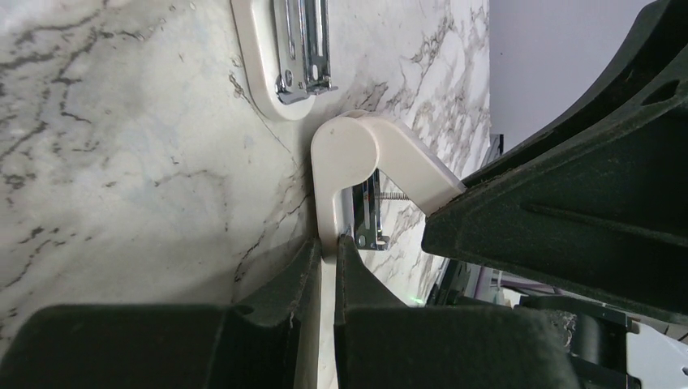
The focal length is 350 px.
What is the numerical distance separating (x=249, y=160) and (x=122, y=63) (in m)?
0.046

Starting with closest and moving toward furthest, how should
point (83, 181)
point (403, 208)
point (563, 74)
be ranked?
point (83, 181) → point (403, 208) → point (563, 74)

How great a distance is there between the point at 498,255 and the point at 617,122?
0.053 meters

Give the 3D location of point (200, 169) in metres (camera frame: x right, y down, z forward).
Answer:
(-0.042, -0.008, 0.101)

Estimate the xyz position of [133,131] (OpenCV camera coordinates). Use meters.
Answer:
(-0.052, -0.016, 0.084)

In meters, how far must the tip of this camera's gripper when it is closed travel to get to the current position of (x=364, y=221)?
0.019

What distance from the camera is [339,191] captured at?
136 mm

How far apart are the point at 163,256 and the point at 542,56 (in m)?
0.491

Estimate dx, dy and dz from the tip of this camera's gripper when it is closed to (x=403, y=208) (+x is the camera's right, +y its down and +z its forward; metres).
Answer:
(0.046, -0.012, 0.095)

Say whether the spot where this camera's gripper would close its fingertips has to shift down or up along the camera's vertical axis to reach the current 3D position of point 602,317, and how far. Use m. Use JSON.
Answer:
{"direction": "down", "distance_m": 0.081}

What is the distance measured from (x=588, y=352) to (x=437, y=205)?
251mm

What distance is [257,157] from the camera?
0.120 metres

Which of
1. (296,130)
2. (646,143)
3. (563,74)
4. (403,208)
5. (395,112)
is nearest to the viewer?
(646,143)

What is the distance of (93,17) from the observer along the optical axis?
0.074 meters

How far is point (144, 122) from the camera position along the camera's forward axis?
0.282 feet

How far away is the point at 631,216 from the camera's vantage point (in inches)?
4.11

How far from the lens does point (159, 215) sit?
92 millimetres

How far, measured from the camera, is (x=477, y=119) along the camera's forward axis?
0.417 meters

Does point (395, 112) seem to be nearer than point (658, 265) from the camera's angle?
No

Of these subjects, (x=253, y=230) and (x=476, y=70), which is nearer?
(x=253, y=230)

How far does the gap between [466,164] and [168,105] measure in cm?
35.3

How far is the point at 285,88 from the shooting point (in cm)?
11.4

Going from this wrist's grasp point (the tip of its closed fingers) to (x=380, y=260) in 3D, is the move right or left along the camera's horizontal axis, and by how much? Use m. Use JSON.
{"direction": "right", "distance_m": 0.028}

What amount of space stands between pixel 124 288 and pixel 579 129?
16.1cm

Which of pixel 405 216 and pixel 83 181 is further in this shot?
pixel 405 216

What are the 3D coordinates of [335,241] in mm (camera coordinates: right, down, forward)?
(-5, 17, 142)

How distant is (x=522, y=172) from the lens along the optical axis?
0.369ft
